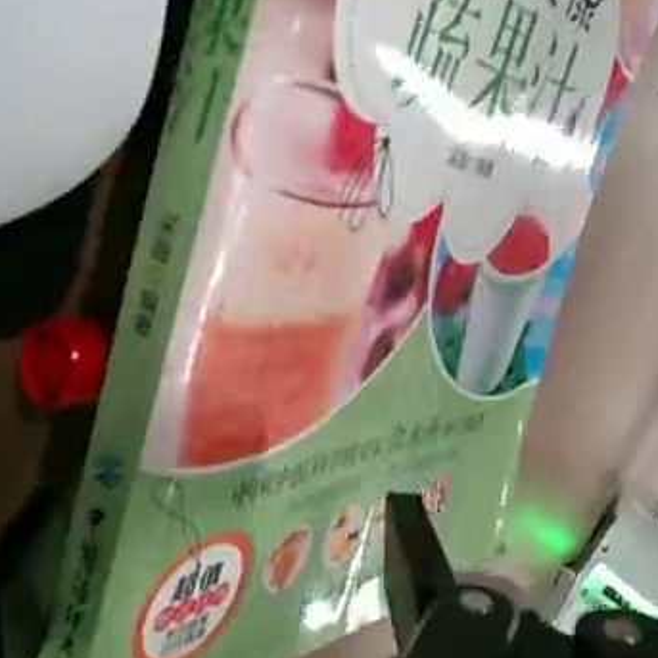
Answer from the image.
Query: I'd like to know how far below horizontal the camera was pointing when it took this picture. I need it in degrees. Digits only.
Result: 29
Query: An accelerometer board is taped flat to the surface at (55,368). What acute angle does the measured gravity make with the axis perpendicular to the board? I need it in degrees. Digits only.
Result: 69
